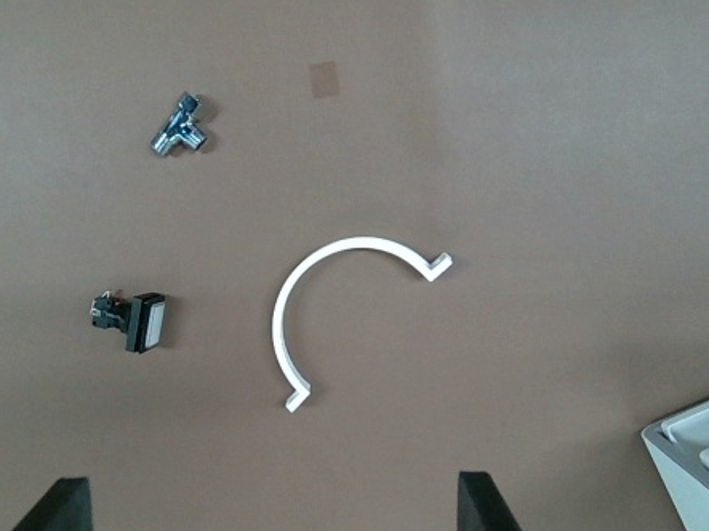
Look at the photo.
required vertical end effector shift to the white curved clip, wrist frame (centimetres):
up 4
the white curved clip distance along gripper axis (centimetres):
39
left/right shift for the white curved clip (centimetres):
right 5
